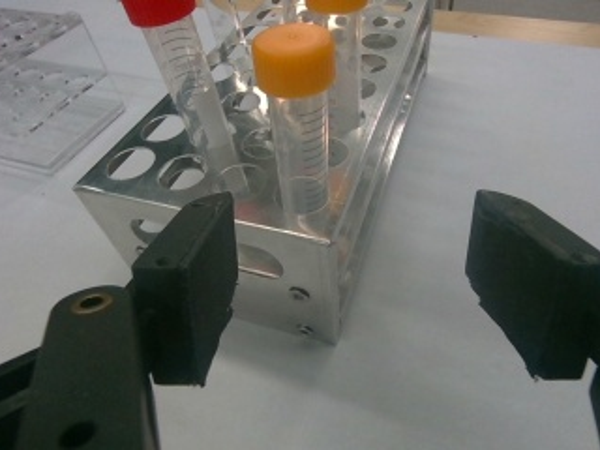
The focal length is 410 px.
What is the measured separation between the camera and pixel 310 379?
0.568ft

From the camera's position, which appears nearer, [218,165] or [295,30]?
[295,30]

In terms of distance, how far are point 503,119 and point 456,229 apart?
0.371ft

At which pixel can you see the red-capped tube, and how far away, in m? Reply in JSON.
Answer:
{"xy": [173, 75], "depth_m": 0.140}

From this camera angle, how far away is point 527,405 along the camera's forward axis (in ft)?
0.512

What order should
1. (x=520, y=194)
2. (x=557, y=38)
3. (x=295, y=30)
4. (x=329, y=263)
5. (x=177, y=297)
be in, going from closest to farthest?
(x=177, y=297), (x=295, y=30), (x=329, y=263), (x=520, y=194), (x=557, y=38)

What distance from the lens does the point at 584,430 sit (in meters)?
0.148

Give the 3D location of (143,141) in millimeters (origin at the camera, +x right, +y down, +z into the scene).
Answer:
(-64, -34, 171)

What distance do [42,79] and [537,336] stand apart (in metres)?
0.305

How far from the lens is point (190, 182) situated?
0.496 feet

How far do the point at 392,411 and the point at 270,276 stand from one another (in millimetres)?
74

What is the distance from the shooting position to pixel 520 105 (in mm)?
285

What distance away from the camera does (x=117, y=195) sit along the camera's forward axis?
0.152 metres

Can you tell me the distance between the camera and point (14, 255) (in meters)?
0.236

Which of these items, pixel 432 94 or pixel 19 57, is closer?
pixel 19 57

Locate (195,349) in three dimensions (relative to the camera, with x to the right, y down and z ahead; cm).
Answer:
(-1.9, 2.3, 7.5)

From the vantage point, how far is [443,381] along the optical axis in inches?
6.54

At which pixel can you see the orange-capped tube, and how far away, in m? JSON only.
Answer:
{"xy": [297, 120], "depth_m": 0.109}

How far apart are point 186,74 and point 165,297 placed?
0.307 feet
